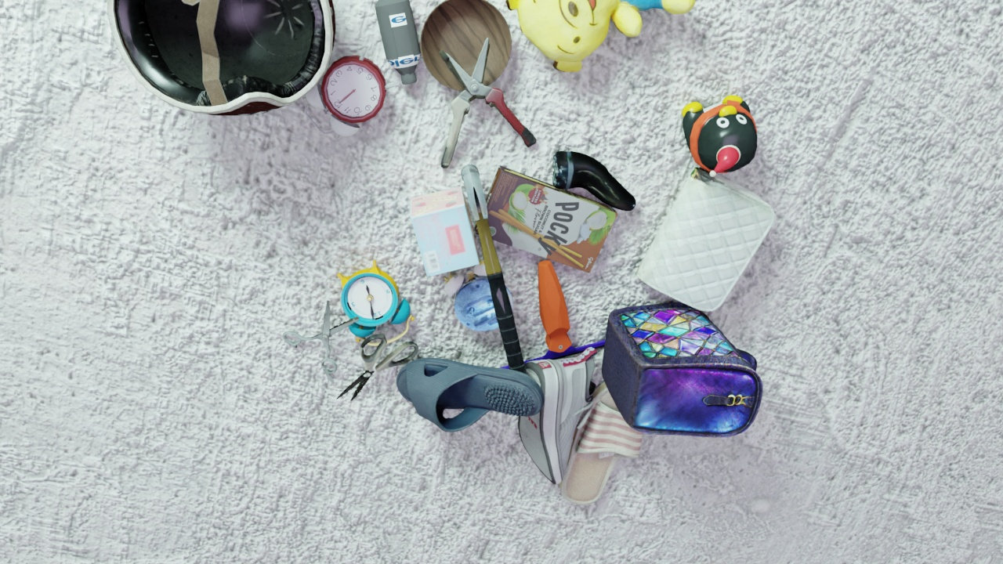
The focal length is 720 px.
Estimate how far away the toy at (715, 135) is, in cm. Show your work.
Edge pixels: (728, 95), (728, 172)
Real size parallel to the image plane ≈ 10.7 cm
Apparent size = 172 − 95 = 77 px
Depth = focal length × real size ÷ apparent size = 720 × 10.7 ÷ 77 = 100.1 cm
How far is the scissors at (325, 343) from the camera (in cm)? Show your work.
Edge pixels: (284, 333), (334, 372)
Real size parallel to the image plane ≈ 9.7 cm
Apparent size = √((334 − 284)² + (372 − 333)²) = 63 px
Depth = focal length × real size ÷ apparent size = 720 × 9.7 ÷ 63 = 110.9 cm
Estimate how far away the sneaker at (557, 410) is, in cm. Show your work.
Edge pixels: (575, 354), (557, 484)
Real size parallel to the image plane ≈ 21.6 cm
Apparent size = √((575 − 557)² + (484 − 354)²) = 131 px
Depth = focal length × real size ÷ apparent size = 720 × 21.6 ÷ 131 = 118.7 cm
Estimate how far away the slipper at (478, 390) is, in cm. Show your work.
Edge pixels: (396, 384), (542, 406)
Real size parallel to the image plane ≈ 22.2 cm
Apparent size = √((542 − 396)² + (406 − 384)²) = 148 px
Depth = focal length × real size ÷ apparent size = 720 × 22.2 ÷ 148 = 108.0 cm
